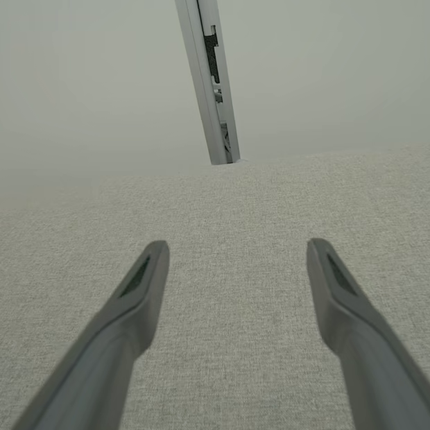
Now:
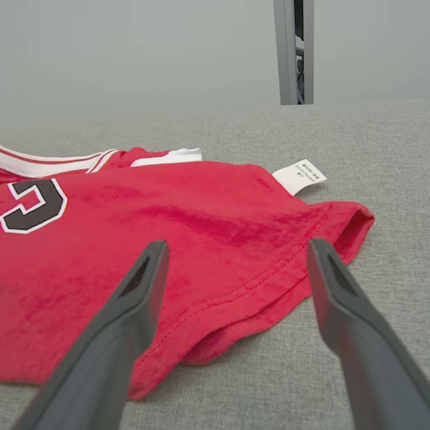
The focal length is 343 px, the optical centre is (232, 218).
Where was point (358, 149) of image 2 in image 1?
[256, 213]
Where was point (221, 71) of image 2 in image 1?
[148, 131]
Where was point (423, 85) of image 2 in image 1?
[331, 135]
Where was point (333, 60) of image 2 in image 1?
[250, 118]
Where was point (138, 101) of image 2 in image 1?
[68, 163]
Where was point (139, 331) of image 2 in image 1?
on the gripper
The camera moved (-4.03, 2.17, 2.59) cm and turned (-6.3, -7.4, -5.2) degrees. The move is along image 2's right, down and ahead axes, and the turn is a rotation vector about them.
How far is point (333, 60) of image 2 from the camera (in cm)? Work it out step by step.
In image 1: (250, 118)
Lens distortion: small
Corrected for the turn = (250, 118) rotated by (6.3, 7.4, 5.2) degrees = (308, 78)
Parallax in x = 308 − 333 = -25 px
Pixels from centre = 308 − 232 = 76 px
Depth = (focal length × move right − pixels from centre × move ahead) / parallax = (343 × (-4.03) − 76 × 2.59) / (-25) = (-1382.29 − 196.84) / (-25) = -1579.13 / (-25) = 63.2 cm
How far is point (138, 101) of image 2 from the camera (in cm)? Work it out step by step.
In image 1: (68, 163)
Lens distortion: small
Corrected for the turn = (68, 163) rotated by (6.3, 7.4, 5.2) degrees = (123, 115)
Parallax in x = 123 − 138 = -15 px
Pixels from centre = 123 − 232 = -109 px
Depth = (focal length × move right − pixels from centre × move ahead) / parallax = (343 × (-4.03) − (-109) × 2.59) / (-15) = (-1382.29 − (-282.31)) / (-15) = -1099.98 / (-15) = 73.3 cm
